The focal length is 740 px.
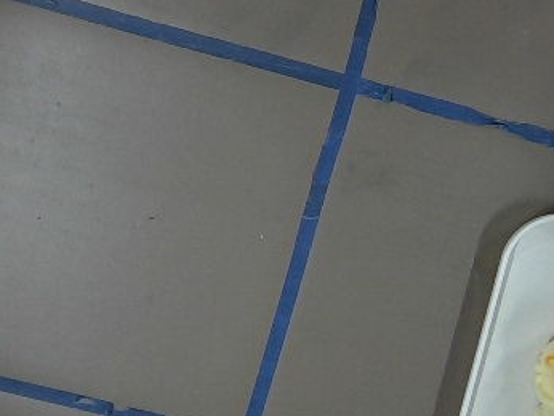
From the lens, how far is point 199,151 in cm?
44.6

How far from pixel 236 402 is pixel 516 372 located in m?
0.180

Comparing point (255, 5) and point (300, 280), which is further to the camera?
point (300, 280)

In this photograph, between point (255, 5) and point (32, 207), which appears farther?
point (32, 207)

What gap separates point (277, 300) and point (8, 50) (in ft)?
0.712

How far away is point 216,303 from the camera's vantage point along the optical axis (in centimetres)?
46.7

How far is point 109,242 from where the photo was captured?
1.507 feet

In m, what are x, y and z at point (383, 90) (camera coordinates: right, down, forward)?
(0.063, -0.070, 0.435)

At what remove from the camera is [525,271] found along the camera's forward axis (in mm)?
457

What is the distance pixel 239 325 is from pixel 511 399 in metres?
0.181

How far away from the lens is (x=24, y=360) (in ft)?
1.567

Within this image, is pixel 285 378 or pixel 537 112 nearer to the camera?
pixel 537 112

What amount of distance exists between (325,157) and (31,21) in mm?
187

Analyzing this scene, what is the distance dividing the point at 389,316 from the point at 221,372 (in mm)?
112

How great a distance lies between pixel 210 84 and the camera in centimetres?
43.7

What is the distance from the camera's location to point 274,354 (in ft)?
1.554

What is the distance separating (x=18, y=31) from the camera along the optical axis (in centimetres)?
43.1

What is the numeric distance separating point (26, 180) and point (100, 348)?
114 millimetres

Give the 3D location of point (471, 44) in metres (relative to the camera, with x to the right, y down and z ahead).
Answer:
(0.114, -0.096, 0.428)

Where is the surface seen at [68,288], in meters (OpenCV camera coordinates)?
(-0.128, 0.050, 0.466)

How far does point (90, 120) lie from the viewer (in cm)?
44.3
